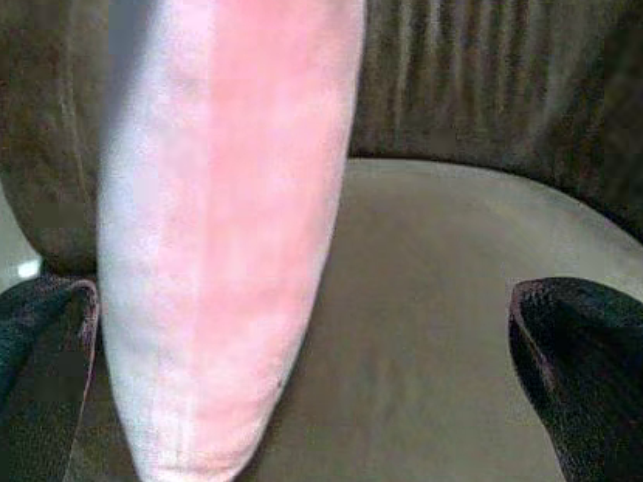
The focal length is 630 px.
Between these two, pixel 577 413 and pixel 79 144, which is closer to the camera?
pixel 577 413

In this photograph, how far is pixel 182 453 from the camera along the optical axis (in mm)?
390

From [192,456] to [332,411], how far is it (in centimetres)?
14.7

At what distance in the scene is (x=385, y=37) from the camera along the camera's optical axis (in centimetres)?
70.5

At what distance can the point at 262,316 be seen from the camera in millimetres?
378

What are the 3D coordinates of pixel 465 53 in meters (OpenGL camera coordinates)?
(0.157, 0.207, -0.720)

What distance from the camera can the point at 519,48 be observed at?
71.7 centimetres

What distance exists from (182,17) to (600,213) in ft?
2.013

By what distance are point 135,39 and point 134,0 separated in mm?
18

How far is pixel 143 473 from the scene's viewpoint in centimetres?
39.8

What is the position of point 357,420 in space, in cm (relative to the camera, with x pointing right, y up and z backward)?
(2.7, -14.3, -50.4)

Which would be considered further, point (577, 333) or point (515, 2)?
point (515, 2)

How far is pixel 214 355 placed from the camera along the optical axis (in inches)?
14.74

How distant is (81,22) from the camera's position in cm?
50.3

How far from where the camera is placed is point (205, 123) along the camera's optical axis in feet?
1.043

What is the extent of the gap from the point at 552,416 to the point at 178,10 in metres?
0.259

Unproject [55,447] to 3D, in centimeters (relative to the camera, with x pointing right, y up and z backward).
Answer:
(-3.4, -2.6, -7.6)

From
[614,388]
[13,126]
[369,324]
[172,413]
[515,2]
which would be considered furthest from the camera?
[515,2]

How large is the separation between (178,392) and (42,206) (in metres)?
0.245

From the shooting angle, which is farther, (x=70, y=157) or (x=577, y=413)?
(x=70, y=157)

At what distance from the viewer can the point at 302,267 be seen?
0.386 m

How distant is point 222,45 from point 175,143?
0.179 feet

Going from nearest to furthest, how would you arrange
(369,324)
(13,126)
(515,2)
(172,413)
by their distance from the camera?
1. (172,413)
2. (13,126)
3. (369,324)
4. (515,2)
